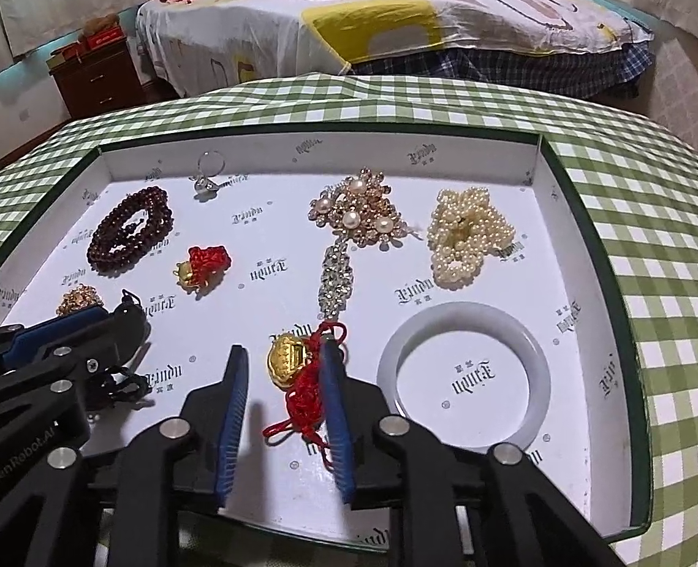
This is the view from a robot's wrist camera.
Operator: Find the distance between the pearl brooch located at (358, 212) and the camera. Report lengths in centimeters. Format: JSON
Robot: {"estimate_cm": 19}
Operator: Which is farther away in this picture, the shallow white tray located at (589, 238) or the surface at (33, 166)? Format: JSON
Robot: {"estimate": "surface at (33, 166)"}
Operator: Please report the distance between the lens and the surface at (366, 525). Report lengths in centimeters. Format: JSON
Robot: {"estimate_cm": 11}
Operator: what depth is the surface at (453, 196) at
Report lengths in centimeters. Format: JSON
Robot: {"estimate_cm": 18}
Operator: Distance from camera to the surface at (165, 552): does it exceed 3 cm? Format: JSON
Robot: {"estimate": true}
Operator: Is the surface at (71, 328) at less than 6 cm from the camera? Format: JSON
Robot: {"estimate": false}
